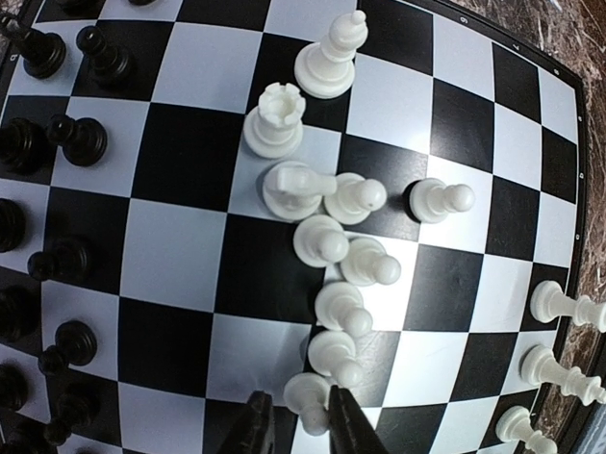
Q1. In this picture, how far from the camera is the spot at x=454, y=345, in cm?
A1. Maybe 11.4 cm.

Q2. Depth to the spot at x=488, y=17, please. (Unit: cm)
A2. The spot at x=488, y=17 sits about 13.5 cm away.

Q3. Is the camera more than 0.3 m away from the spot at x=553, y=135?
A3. nope

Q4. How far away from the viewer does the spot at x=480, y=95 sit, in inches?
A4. It's 4.5 in away.

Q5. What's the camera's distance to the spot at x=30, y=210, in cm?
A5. Depth: 8.6 cm.

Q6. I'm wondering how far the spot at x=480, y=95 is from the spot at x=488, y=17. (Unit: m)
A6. That's roughly 0.069 m.

